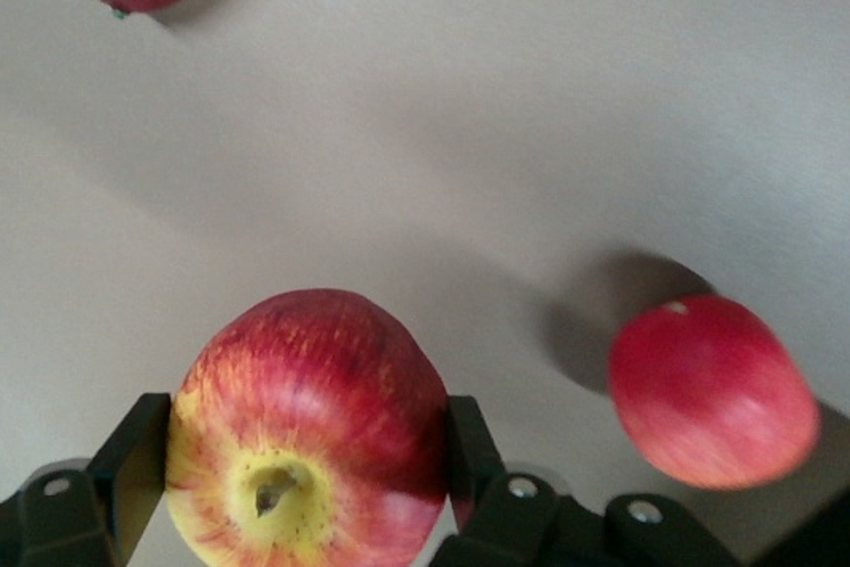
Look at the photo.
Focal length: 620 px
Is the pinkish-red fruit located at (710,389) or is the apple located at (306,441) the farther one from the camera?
The pinkish-red fruit.
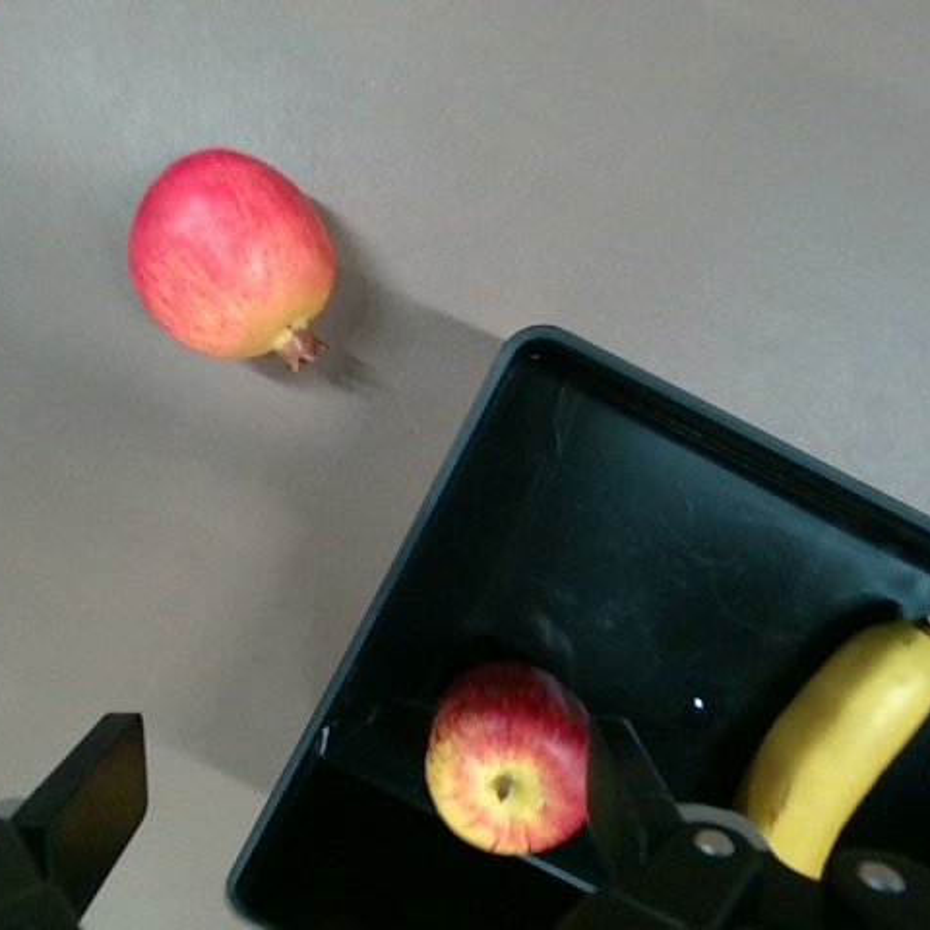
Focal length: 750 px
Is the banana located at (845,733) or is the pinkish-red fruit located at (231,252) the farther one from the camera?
The banana.
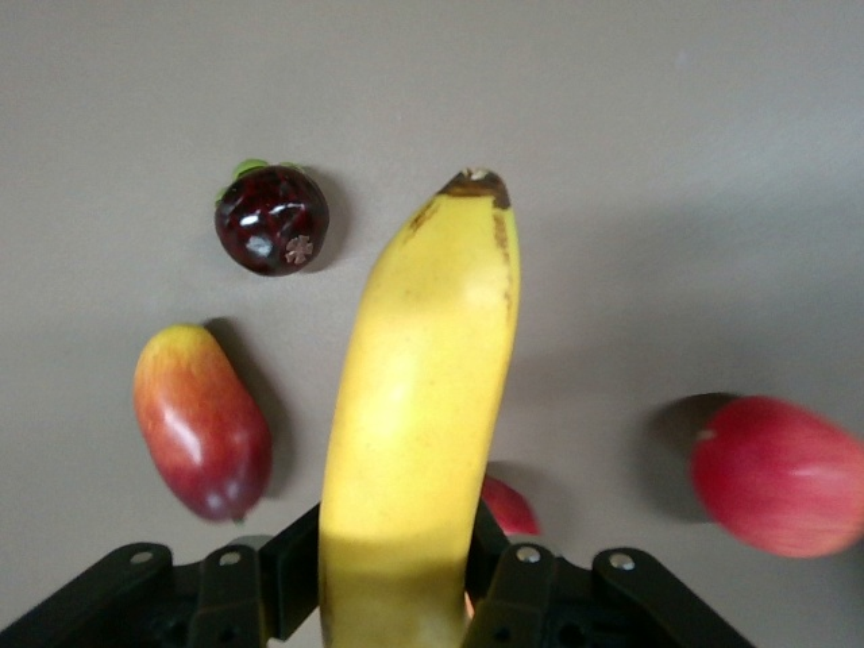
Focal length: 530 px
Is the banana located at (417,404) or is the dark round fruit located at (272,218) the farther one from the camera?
The dark round fruit.
